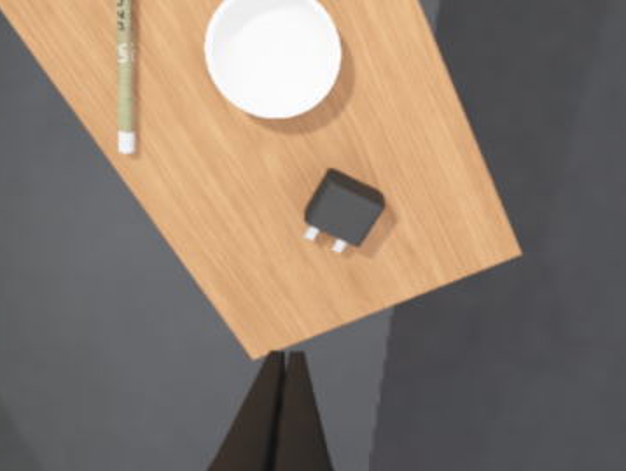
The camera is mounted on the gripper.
L/R offset from the jaws to the plug - 1.3 cm to the right.
left-right and up-down from the tool axis to the pen - 11.8 cm to the left; 1.2 cm up.
TCP to the plug along tool axis - 23.9 cm.
the pen along-axis distance ahead of gripper - 25.7 cm.
distance, fingertips to the bowl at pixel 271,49 - 26.6 cm.
required lateral move for the spot at pixel 355,102 - Right.
hand lateral shift for the spot at pixel 27,175 - 20.5 cm to the left.
